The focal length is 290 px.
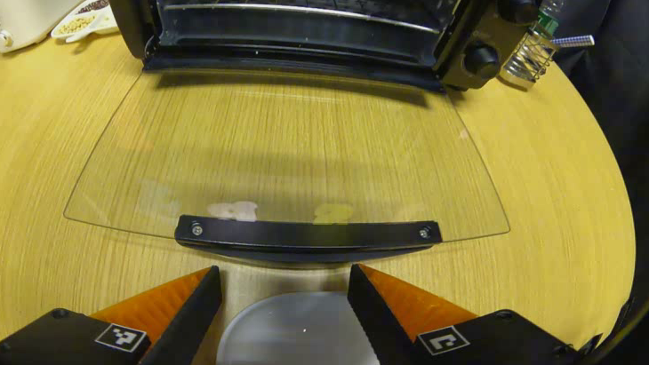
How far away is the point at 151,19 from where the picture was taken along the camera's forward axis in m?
0.155

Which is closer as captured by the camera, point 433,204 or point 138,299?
point 138,299

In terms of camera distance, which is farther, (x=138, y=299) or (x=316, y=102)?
(x=316, y=102)

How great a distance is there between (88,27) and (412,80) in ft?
1.251

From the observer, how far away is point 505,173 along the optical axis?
0.725 feet

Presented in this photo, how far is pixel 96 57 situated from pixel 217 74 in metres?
0.160

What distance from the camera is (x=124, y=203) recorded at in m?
0.151

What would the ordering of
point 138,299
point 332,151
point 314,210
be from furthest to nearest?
1. point 332,151
2. point 314,210
3. point 138,299

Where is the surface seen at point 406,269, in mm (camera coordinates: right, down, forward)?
(52, 63, 167)

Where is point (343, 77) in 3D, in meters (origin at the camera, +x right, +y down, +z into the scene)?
(0.017, -0.097, 0.219)

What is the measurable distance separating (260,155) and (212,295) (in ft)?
0.352

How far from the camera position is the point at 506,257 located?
182mm

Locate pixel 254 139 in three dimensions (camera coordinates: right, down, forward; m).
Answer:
(-0.049, -0.034, 0.194)

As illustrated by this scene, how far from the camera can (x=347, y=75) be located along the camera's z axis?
0.214 m

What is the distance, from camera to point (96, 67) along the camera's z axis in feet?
0.650

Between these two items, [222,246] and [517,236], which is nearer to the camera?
[222,246]

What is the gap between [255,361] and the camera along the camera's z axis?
12.0 cm

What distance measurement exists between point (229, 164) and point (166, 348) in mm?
137

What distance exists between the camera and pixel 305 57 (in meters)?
0.208

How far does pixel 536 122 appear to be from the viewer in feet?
0.891

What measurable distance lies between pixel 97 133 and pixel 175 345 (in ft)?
0.622

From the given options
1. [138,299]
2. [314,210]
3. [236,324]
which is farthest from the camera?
[314,210]

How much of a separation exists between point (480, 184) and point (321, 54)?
0.178 m
